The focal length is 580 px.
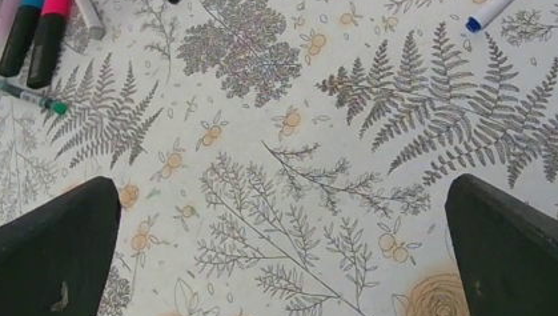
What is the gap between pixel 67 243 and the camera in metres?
0.12

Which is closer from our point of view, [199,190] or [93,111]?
[199,190]

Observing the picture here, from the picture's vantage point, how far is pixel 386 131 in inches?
13.53

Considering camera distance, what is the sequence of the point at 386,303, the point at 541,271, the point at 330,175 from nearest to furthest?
the point at 541,271 → the point at 386,303 → the point at 330,175

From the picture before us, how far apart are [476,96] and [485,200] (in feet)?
0.72

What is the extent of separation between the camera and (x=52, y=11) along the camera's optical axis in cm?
54.1

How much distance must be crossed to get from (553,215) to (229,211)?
0.625ft

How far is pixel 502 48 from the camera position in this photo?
32.8 cm

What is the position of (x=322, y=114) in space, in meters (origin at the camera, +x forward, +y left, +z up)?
(0.369, -0.028, 0.029)

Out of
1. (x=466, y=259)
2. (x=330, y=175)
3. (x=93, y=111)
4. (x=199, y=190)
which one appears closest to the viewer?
(x=466, y=259)

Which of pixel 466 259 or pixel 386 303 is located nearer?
pixel 466 259

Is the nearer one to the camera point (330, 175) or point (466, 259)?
point (466, 259)

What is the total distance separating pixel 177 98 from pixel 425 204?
0.690 ft

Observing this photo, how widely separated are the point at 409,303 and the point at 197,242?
0.472 ft

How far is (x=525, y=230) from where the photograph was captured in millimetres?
103

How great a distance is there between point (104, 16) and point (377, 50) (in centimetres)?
27.9

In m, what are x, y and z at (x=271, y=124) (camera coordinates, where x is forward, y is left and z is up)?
(0.386, 0.005, 0.023)

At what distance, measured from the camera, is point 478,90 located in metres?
0.33

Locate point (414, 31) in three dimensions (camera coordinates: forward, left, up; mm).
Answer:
(360, -86, 80)

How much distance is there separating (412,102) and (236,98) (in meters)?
0.13

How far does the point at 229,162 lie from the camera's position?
39.0 centimetres

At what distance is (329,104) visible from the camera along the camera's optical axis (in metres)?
0.37

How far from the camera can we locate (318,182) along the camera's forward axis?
0.35m
